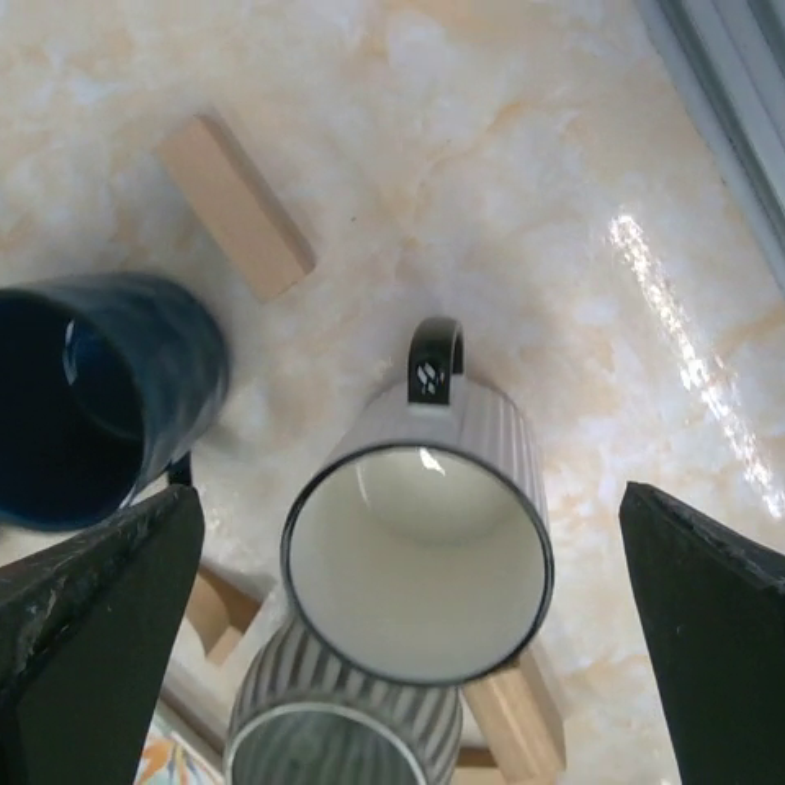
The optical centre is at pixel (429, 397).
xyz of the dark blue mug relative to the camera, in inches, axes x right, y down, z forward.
(-6.3, -0.4, 12.3)
